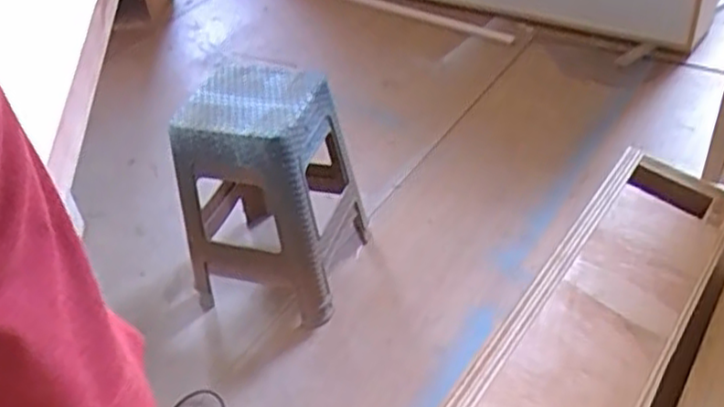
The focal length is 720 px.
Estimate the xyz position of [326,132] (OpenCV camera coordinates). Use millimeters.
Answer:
(-82, -166, 1691)

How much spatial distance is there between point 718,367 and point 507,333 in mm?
174

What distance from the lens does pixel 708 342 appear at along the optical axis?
55.3 cm

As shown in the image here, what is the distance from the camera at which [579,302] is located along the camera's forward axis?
1.789 feet

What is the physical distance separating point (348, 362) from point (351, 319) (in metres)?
0.131

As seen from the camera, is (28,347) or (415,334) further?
(415,334)

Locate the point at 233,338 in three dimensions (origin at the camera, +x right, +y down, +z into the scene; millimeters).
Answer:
(-298, 313, 1677)

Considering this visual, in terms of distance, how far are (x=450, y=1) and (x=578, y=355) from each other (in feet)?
4.276

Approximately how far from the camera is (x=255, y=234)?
1972 mm

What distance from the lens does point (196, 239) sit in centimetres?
170.0

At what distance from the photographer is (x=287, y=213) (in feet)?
4.939

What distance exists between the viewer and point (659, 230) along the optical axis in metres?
0.591

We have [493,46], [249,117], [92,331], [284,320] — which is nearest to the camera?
[92,331]

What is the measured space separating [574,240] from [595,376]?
10.3 cm

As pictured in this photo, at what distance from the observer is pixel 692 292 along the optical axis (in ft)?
1.785

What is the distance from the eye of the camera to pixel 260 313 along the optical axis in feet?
5.413

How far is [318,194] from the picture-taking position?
1767 mm

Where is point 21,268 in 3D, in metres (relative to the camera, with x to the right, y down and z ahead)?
(-0.118, 0.023, 0.251)

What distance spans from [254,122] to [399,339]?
559 mm

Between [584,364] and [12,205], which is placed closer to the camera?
[12,205]

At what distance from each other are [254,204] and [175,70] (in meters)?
1.143

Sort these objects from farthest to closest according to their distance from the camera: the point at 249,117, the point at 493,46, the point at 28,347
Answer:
1. the point at 493,46
2. the point at 249,117
3. the point at 28,347

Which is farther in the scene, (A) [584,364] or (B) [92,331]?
(A) [584,364]
